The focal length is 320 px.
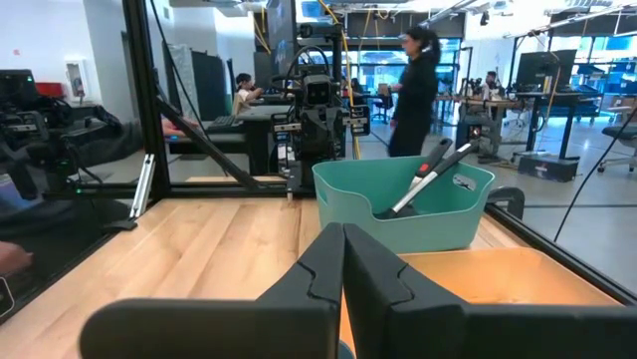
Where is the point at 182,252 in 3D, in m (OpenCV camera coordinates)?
(-0.214, 0.115, 0.514)

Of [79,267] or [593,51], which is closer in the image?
[79,267]

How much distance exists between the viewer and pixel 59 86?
139.79 inches

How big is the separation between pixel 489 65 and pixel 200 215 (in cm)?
555.2

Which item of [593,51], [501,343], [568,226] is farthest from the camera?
[593,51]

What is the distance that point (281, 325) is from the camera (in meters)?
0.033

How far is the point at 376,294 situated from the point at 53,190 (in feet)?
3.074

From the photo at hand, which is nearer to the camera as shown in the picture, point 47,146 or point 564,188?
point 47,146

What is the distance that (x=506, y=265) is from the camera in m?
0.370

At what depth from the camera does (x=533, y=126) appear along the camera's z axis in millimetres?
4008

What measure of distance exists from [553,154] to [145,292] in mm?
4569

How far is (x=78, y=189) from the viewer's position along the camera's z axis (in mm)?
764

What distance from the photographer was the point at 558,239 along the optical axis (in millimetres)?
2211

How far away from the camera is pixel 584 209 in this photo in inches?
105.72

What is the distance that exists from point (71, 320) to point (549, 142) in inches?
197.31

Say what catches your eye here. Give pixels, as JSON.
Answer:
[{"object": "person", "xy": [413, 90]}]

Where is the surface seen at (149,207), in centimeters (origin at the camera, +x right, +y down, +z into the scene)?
(-36.4, 5.9, 70.2)

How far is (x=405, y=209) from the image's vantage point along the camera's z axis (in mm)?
571
